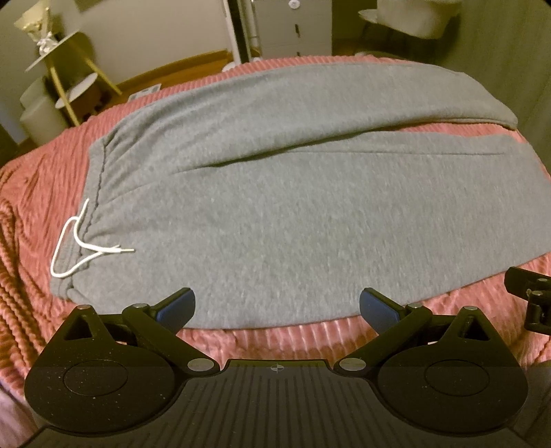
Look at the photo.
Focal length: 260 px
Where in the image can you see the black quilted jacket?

Black quilted jacket not visible

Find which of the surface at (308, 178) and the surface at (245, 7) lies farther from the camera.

surface at (245, 7)

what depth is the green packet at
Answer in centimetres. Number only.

Not found

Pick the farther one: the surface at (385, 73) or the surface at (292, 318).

surface at (385, 73)

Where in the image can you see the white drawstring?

(79, 241)

